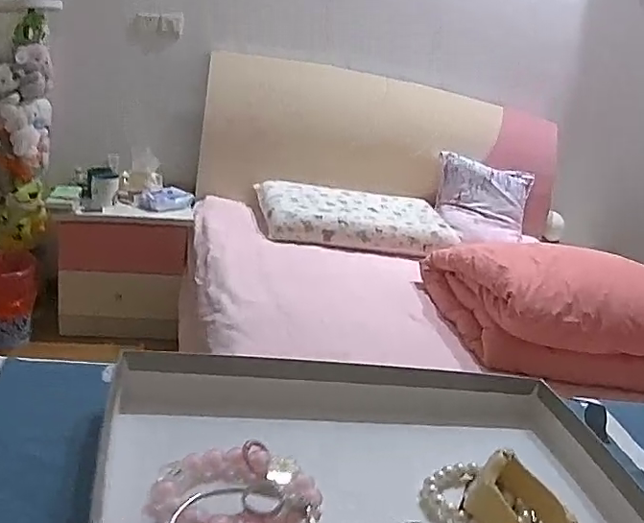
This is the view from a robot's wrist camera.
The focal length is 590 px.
Question: distance camera the spot at (x=588, y=389)
Answer in m. Leave out the unit.
Answer: 1.28

Question: I want to know how far the spot at (x=215, y=334) is from the camera. Answer in m. Leave out the unit.
Answer: 1.23

Question: whether the spot at (x=503, y=40) is farther from the viewer than the spot at (x=107, y=220)
(Y/N)
Answer: Y

